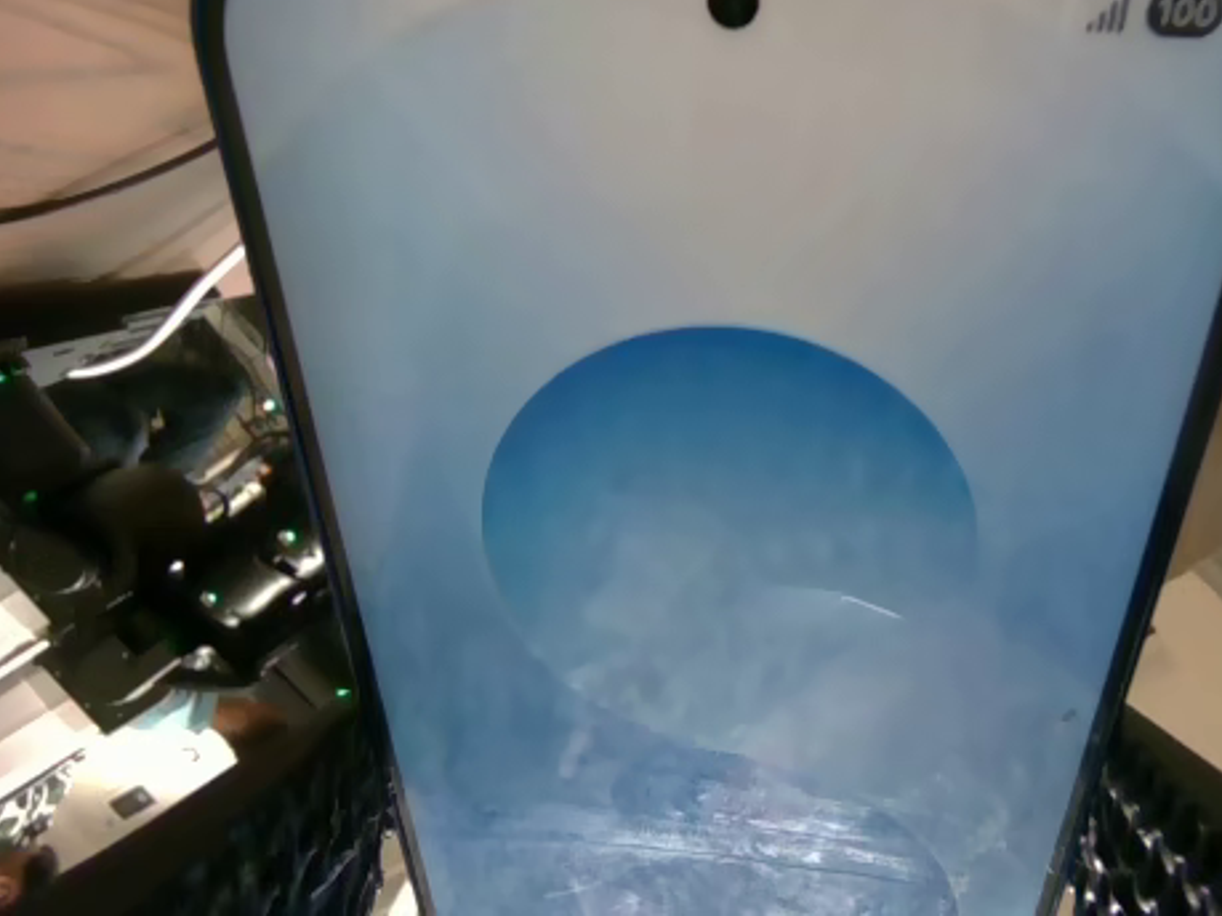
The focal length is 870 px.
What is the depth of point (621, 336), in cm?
6.8
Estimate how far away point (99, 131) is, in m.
0.35
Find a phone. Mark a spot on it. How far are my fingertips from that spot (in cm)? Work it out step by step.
Where the fingertips would meet: pixel (733, 744), depth ≈ 9.5 cm
Phone: pixel (754, 240), depth ≈ 6.4 cm
Forward = object depth - fingertip depth = 6.4 - 9.5 = -3.1 cm
Right of the fingertips ≈ 0.2 cm
Down from the fingertips ≈ -4.8 cm
Distance = √(forward² + right² + down²) = √((-3.1)² + 0.2² + (-4.8)²) = 5.7 cm
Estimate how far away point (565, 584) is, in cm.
7.9
